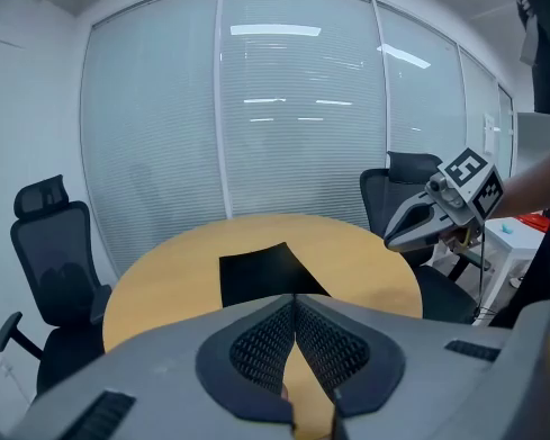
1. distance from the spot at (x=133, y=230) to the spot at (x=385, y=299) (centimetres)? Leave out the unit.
142.9
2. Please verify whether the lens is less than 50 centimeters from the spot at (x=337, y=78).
no
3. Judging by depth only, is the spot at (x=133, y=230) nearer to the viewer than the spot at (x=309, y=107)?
no
